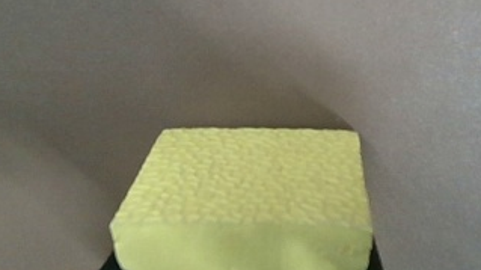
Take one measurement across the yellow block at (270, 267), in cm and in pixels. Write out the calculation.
Real span ~ 5.4 cm
Opposite edges: (122, 267), (365, 267)
Apparent span = 365 - 122 = 243 px
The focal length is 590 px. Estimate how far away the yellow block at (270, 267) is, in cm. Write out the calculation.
Distance = focal length * real span / apparent span = 590 * 5.4 / 243 = 13.1 cm
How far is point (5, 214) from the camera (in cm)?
19.2
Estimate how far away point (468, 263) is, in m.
0.187
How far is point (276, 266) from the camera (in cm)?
12.3
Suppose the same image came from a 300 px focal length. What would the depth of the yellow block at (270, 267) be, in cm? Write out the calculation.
Distance = focal length * real span / apparent span = 300 * 5.4 / 243 = 6.7 cm
